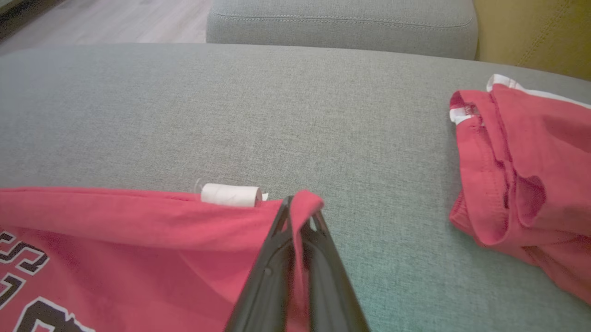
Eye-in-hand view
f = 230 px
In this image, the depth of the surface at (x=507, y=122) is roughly 14.1 centimeters.
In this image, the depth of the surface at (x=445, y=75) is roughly 25.0 centimeters.
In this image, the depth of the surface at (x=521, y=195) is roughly 12.0 centimeters.
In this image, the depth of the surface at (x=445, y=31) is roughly 39.3 centimeters.
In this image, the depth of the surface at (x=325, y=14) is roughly 41.6 centimeters.
